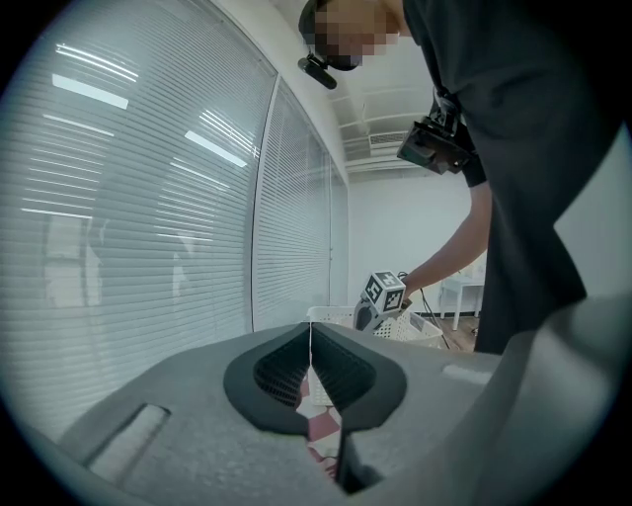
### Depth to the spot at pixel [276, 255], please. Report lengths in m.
0.799 m.

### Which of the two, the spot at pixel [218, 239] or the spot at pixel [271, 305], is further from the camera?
The spot at pixel [271, 305].

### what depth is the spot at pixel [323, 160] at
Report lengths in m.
1.514 m.

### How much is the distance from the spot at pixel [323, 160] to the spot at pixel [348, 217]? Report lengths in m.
1.378 m.

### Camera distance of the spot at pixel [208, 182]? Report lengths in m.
0.438 m.

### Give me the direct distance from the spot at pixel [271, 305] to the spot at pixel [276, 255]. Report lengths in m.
0.274 m.

